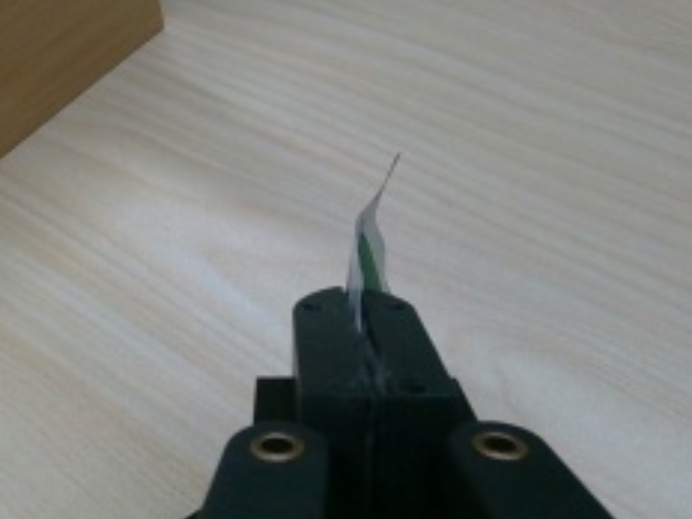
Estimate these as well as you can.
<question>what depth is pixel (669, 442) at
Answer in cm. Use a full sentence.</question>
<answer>Pixel (669, 442) lies at roughly 16.6 centimeters from the camera.</answer>
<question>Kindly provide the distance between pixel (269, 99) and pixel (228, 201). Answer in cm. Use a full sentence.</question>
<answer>Going straight from pixel (269, 99) to pixel (228, 201) covers 5.1 centimeters.</answer>
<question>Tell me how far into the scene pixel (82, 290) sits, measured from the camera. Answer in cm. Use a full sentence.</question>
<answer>The distance from the camera to pixel (82, 290) is 18.3 centimeters.</answer>
